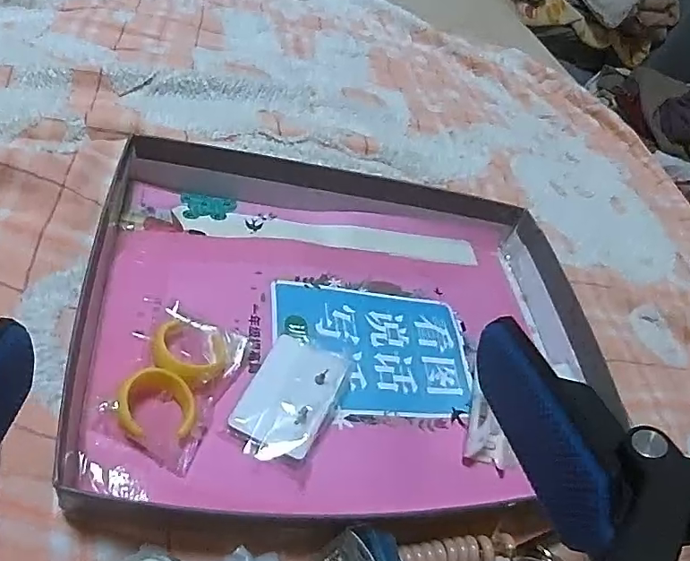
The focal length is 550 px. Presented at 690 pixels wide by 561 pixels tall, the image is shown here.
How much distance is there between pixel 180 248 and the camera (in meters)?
0.316

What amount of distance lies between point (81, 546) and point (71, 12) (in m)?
0.497

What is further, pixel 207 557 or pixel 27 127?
pixel 27 127

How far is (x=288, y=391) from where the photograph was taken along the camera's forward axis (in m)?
0.270

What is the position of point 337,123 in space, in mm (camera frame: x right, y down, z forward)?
(-5, -141, 484)

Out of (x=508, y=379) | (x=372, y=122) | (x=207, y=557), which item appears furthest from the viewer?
(x=372, y=122)

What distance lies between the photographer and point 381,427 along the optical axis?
0.287 metres

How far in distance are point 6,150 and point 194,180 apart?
12.6cm

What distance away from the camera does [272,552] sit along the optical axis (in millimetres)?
212

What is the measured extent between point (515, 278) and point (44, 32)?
1.537 feet

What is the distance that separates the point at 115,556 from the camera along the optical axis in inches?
7.83

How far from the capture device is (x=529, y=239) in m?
0.414

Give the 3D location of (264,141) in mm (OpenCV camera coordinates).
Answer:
(-63, -109, 421)

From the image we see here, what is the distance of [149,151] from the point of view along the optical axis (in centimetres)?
32.5

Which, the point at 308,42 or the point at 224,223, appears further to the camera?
the point at 308,42

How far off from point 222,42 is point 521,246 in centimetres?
35.8

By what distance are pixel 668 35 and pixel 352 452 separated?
1.941 metres

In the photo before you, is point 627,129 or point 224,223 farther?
point 627,129

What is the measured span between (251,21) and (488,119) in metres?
0.300

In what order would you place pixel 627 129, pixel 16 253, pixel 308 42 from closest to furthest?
pixel 16 253
pixel 308 42
pixel 627 129

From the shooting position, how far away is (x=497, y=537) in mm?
249

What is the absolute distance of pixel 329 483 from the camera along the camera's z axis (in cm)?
25.6

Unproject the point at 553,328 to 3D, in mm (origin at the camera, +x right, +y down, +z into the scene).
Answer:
(150, 39, 376)
